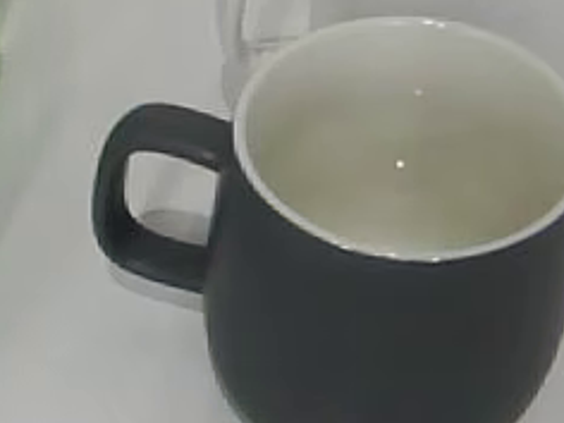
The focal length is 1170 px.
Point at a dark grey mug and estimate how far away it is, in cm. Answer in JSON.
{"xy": [381, 273], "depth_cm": 22.4}
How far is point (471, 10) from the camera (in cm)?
29.7
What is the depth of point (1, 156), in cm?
34.6
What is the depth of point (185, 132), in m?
0.261
